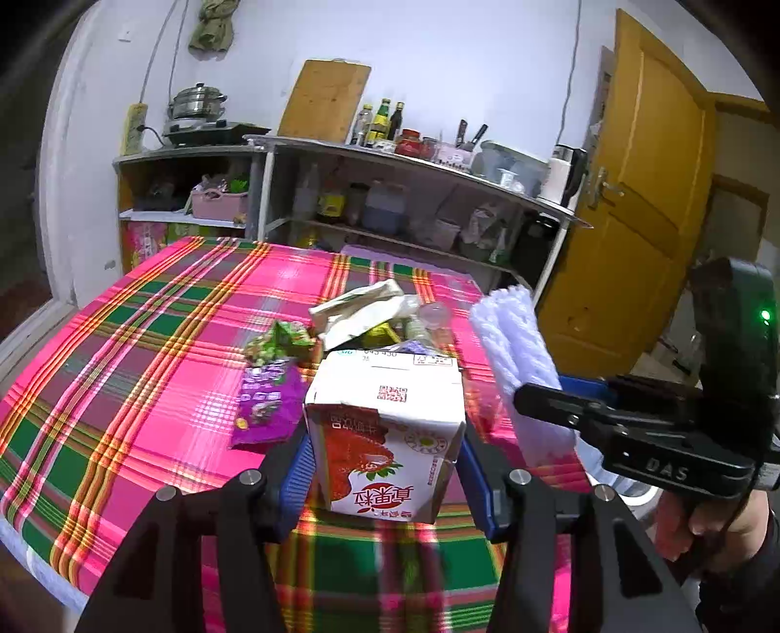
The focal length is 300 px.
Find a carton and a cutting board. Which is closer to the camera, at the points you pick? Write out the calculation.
Carton: at (384, 438), depth ≈ 9.4 cm
Cutting board: at (324, 99), depth ≈ 94.4 cm
Comparison: 9.4 < 94.4
Closer to the camera: carton
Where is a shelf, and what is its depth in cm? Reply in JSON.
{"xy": [390, 160], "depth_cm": 82.5}
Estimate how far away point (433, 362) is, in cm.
10.9
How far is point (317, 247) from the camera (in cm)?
125.4
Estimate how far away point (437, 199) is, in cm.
121.9
